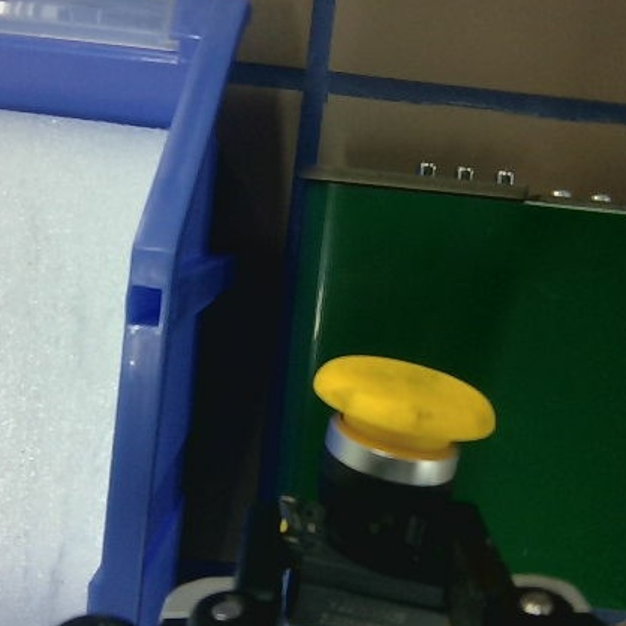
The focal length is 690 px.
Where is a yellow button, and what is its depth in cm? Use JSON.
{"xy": [402, 406], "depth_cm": 14.0}
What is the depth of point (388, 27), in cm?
30.9
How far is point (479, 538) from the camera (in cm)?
13.4
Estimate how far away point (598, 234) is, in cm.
24.8
